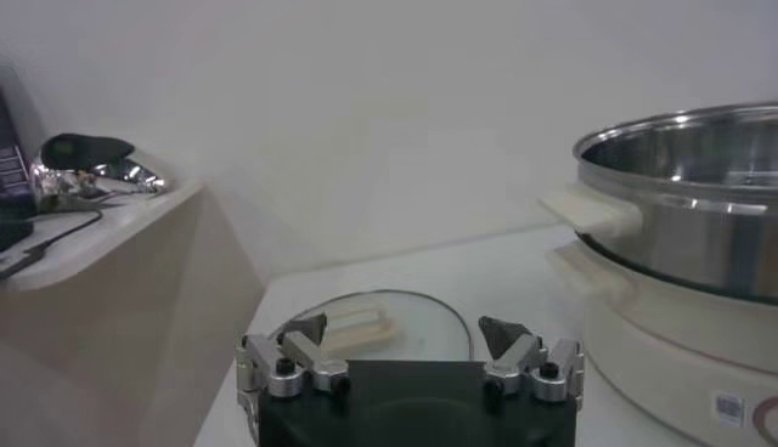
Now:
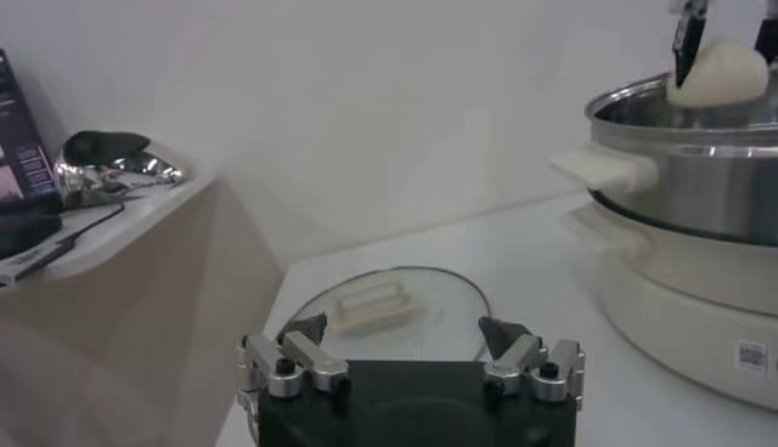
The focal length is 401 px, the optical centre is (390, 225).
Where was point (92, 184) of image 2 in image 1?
[70, 188]
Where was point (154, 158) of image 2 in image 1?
[137, 166]
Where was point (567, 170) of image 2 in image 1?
[553, 210]
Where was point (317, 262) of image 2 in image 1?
[299, 280]
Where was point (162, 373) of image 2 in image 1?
[129, 386]
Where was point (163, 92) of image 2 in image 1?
[152, 100]
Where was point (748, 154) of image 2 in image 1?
[728, 210]
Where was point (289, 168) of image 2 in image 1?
[276, 183]
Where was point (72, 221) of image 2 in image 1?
[44, 227]
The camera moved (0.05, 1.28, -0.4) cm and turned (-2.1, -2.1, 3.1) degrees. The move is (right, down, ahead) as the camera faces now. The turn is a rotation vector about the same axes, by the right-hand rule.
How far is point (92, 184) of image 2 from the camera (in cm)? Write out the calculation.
Match in image 1: (70, 188)
Lens distortion: small
Without the rotation = (70, 188) rotated by (2.1, 2.1, -3.1) degrees = (91, 191)
Shift in y = 191 - 184 = 7 px, too small to triangulate
Depth by eye ≈ 61.2 cm
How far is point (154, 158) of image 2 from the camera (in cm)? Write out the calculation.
Match in image 1: (137, 166)
Lens distortion: small
Without the rotation = (137, 166) rotated by (2.1, 2.1, -3.1) degrees = (153, 166)
Shift in y = 166 - 158 = 8 px, too small to triangulate
Depth by eye ≈ 61.8 cm
